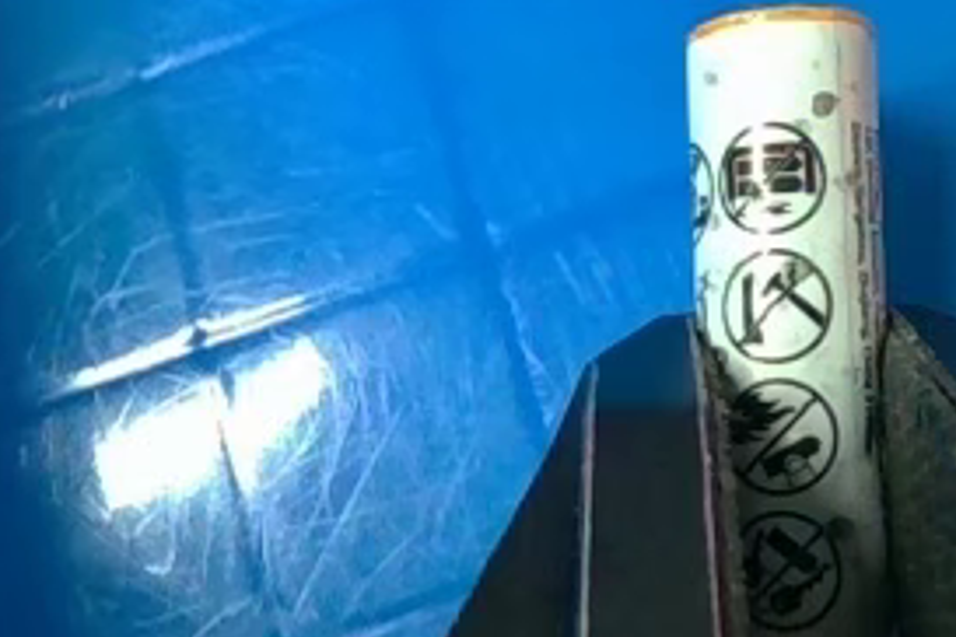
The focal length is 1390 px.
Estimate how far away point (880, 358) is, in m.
0.096
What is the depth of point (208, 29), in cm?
13.0
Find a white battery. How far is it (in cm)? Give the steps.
Pixel: (789, 274)
Opposite edges: (717, 357), (878, 352)
Span in pixels = √((878 - 717)² + (357 - 352)²) = 161 px
Actual span ≈ 1.1 cm
Distance = focal length × actual span / span in pixels = 1390 × 1.1 / 161 = 9.5 cm
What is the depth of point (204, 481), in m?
0.117
